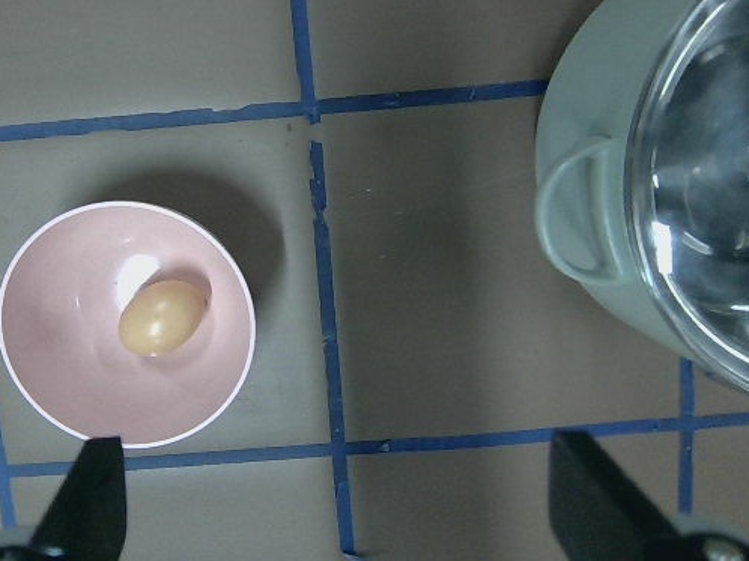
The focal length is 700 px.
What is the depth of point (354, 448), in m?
0.49
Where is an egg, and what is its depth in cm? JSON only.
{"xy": [161, 316], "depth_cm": 43.4}
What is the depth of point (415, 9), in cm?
43.8
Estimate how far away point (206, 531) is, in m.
0.50
